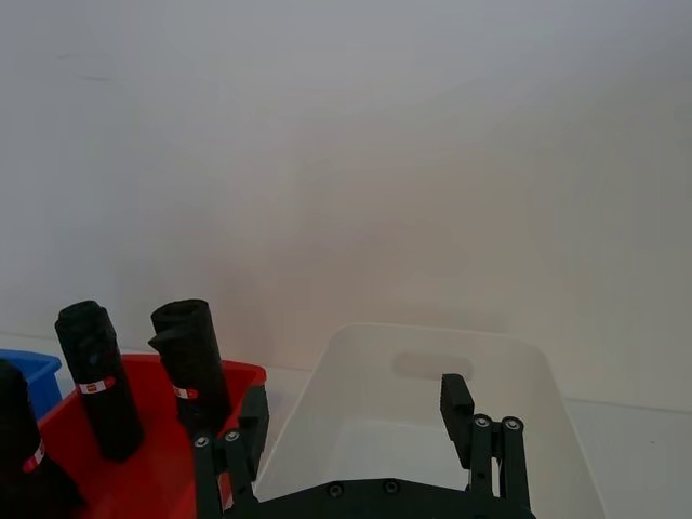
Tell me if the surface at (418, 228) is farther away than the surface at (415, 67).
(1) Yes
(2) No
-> 1
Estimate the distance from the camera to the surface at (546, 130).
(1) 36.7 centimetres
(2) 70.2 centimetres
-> 1
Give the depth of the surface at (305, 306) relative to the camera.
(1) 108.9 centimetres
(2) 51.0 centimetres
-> 2
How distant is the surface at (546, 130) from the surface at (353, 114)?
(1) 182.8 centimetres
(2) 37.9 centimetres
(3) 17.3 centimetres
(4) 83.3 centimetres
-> 3
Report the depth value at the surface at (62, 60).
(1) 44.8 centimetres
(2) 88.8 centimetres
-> 1
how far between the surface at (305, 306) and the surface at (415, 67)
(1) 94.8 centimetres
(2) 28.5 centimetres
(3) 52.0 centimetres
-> 2
